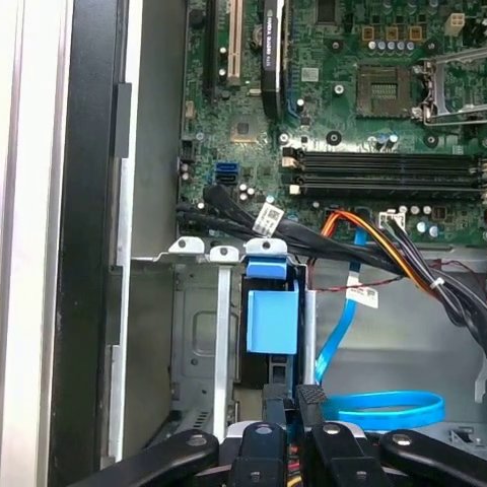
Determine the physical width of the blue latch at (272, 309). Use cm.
2.1 cm
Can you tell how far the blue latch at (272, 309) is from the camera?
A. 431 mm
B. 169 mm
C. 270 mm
B
